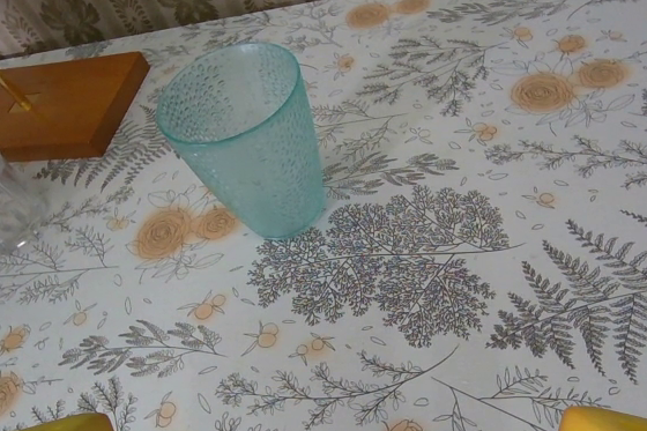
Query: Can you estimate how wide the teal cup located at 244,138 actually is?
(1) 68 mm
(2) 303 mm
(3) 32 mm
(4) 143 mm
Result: 1
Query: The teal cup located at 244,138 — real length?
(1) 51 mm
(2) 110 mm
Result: 2
